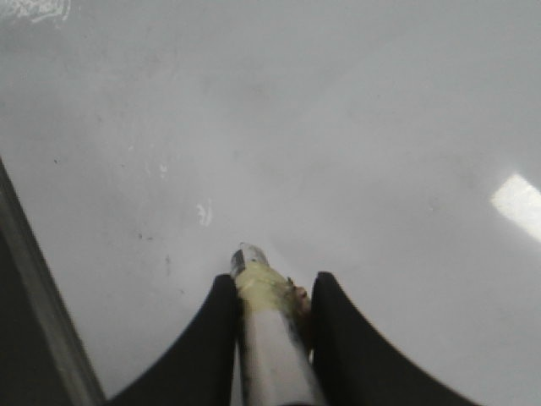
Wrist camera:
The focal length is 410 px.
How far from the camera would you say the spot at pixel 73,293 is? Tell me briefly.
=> I'd say 261 millimeters.
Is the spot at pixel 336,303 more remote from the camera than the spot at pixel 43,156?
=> Nope.
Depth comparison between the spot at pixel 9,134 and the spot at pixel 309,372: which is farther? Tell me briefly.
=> The spot at pixel 9,134 is more distant.
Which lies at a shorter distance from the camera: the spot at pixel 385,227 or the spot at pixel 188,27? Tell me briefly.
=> I'd say the spot at pixel 385,227.
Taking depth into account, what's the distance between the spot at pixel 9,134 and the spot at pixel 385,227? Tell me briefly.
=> 292 millimeters or so.
